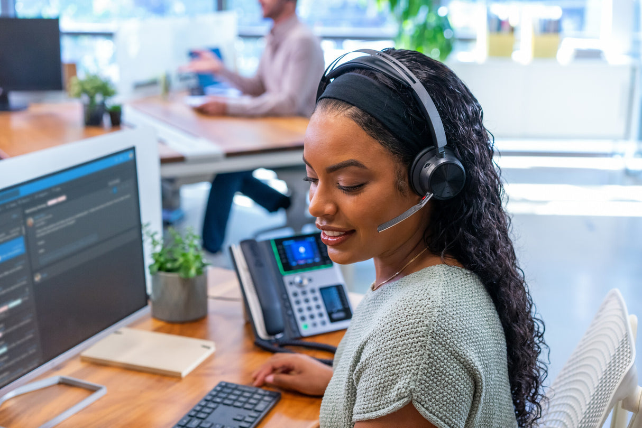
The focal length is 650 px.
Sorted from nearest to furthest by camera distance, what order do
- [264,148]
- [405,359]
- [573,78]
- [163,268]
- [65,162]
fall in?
[405,359] < [65,162] < [163,268] < [264,148] < [573,78]

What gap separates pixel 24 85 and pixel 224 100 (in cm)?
110

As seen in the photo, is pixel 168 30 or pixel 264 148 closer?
pixel 264 148

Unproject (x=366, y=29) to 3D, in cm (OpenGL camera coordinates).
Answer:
(43, 175, -617)

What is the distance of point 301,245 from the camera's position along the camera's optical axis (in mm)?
1458

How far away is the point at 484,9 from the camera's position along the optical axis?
597 centimetres

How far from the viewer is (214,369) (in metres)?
1.23

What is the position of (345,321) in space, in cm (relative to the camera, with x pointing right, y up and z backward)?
(5, -23, -141)

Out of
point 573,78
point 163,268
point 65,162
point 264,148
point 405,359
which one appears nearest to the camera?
point 405,359

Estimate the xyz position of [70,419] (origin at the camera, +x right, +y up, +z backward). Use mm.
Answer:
(-412, -338, -1067)

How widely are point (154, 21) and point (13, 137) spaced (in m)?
0.95

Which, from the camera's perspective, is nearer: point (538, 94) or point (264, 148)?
point (264, 148)

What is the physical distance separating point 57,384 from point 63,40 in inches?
219

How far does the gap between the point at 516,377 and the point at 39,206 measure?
777mm

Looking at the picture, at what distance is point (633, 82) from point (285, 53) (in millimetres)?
3519

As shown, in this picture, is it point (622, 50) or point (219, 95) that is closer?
point (219, 95)

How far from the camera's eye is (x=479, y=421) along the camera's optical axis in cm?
85

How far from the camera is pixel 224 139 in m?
2.81

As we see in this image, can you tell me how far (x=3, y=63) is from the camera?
3393 mm

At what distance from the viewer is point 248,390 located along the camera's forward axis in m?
1.15

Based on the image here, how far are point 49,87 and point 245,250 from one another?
8.51 feet

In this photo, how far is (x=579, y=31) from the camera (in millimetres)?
6141

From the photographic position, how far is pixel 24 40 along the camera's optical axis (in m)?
3.40
